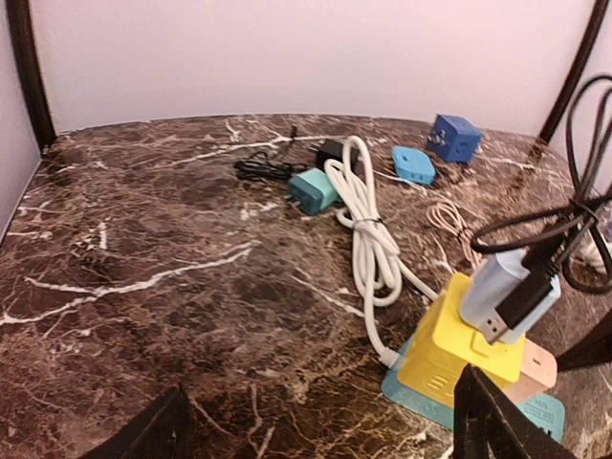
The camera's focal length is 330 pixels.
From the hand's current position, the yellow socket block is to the right.
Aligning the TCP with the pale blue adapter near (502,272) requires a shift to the right.
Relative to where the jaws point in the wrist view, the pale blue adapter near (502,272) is 1.4 centimeters up.
